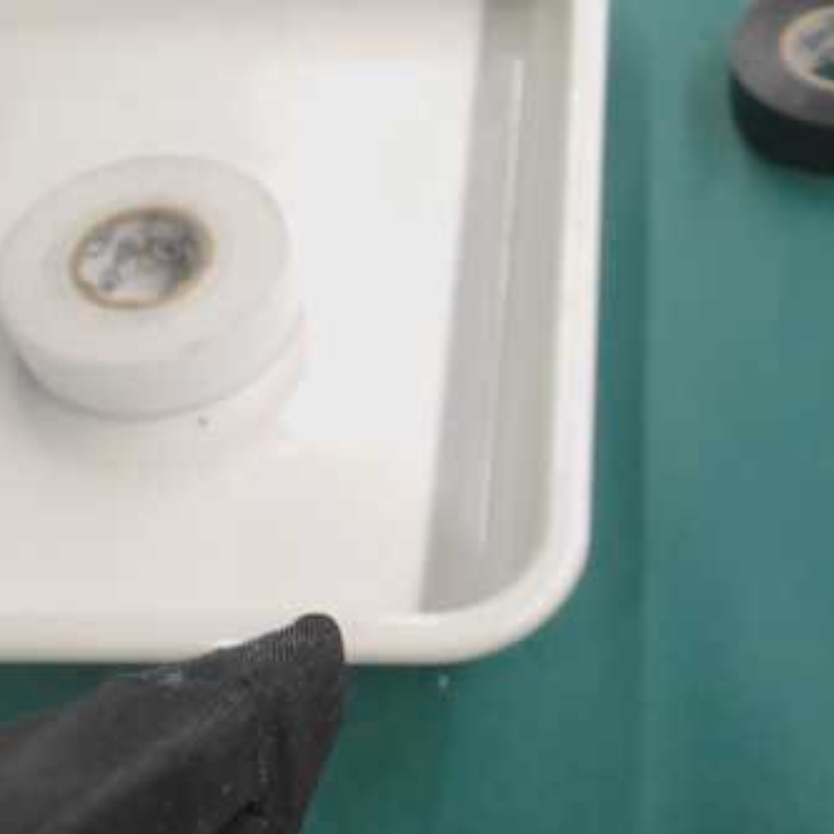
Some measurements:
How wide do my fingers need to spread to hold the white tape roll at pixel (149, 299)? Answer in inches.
2.9
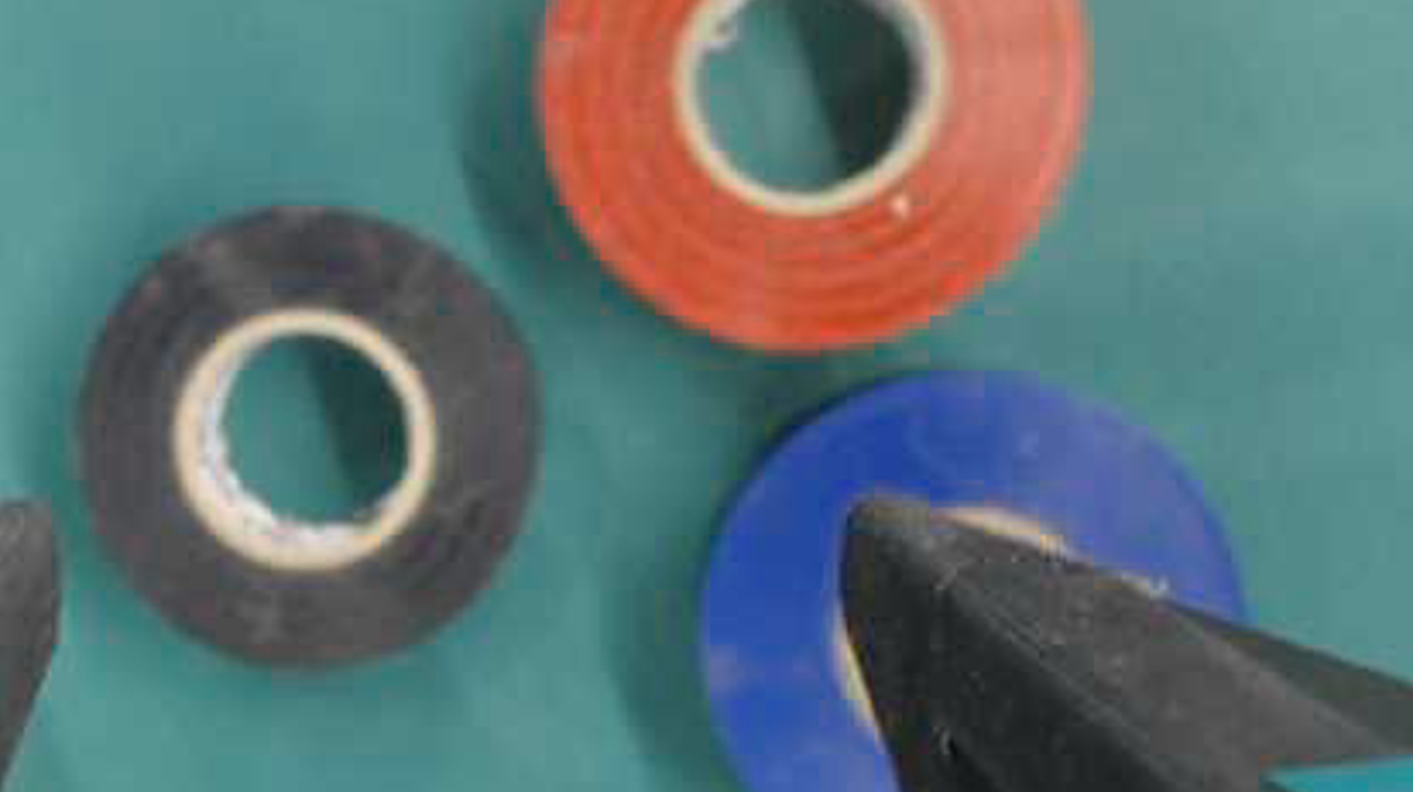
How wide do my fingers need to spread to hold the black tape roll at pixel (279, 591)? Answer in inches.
2.6
